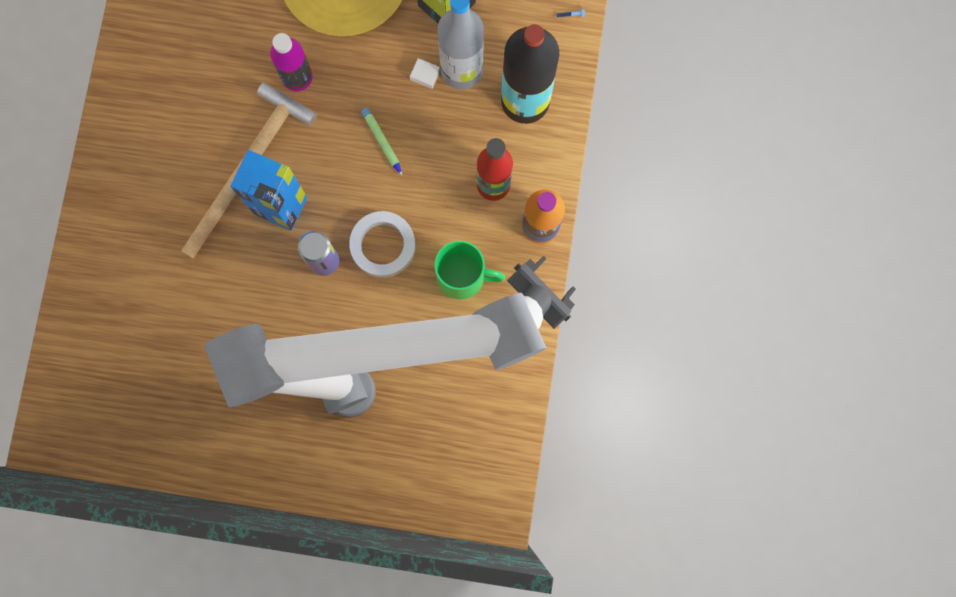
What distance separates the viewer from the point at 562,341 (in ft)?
8.706

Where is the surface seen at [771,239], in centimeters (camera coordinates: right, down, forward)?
(69.8, -14.0, 269.2)

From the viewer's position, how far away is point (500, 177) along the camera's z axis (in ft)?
6.101

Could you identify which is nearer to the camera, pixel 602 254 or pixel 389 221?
pixel 389 221

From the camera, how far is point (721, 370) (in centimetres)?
264.4

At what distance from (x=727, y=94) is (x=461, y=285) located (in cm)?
110.7

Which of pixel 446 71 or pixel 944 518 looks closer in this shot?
pixel 446 71

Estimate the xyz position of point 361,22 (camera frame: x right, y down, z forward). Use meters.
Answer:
(-0.209, -0.499, 2.039)

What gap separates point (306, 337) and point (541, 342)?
27.9 centimetres

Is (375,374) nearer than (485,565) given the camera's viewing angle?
No

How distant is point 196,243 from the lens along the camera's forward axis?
1.964 m

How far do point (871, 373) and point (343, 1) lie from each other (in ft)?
4.882

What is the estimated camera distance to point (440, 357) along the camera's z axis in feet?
4.358

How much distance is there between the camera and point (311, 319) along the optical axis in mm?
1968

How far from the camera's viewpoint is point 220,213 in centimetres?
197.7

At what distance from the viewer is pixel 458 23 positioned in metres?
1.791

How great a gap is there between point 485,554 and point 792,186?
57.41 inches
